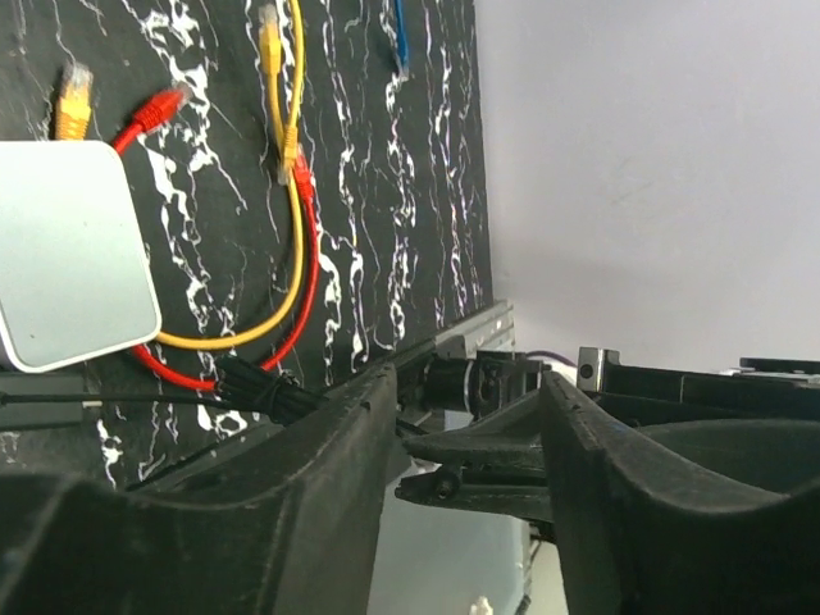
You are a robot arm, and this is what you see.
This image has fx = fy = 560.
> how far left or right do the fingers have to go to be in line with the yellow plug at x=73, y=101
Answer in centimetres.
Left: 20.2cm
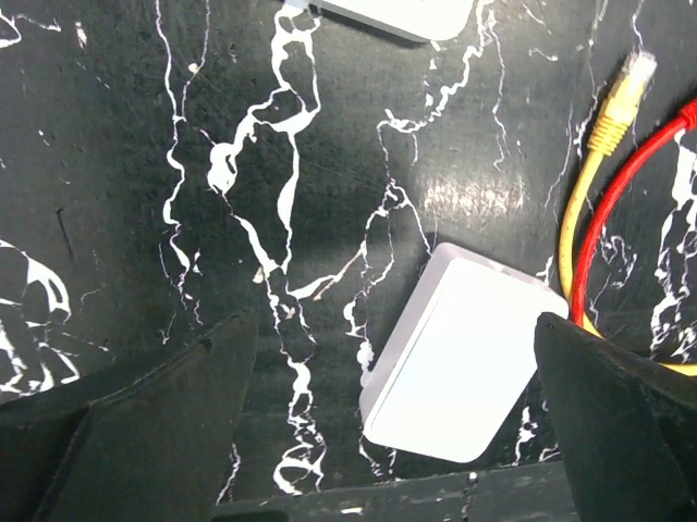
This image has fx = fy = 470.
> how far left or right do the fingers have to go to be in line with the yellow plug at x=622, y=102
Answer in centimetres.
Right: 9.8cm
